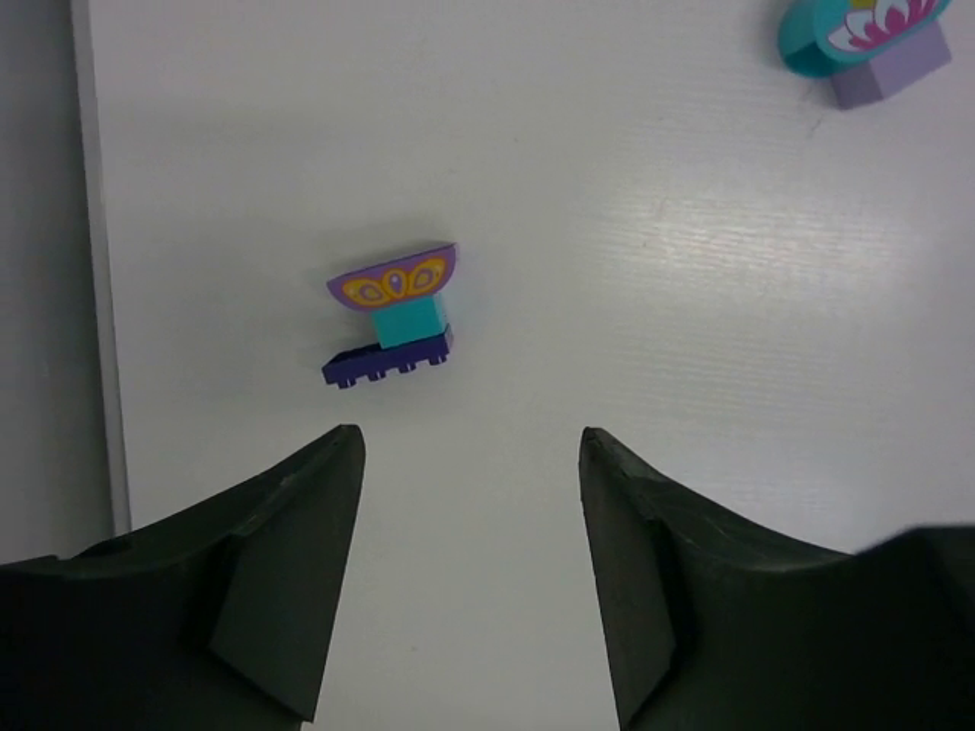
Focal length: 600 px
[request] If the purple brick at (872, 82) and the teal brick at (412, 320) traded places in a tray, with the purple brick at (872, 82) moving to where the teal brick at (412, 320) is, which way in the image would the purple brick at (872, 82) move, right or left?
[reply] left
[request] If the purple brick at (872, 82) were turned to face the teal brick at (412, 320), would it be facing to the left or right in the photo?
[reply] left
